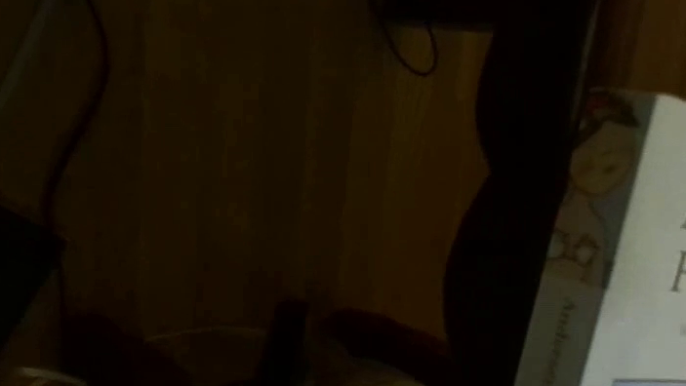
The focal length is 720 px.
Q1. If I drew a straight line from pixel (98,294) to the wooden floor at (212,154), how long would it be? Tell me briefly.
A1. The distance is about 0.168 metres.

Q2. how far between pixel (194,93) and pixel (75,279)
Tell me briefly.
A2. roughly 0.201 metres

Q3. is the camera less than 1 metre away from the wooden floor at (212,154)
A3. Yes

